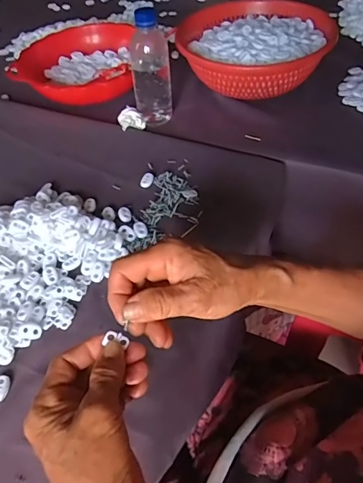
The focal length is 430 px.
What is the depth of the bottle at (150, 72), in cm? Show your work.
Endpoints: (145, 6), (155, 124)
Actual size: about 18.3 cm
Apparent size = sqrt((155 - 145)^2 + (124 - 6)^2) = 118 px
Distance = focal length * actual size / apparent size = 430 * 18.3 / 118 = 66.7 cm
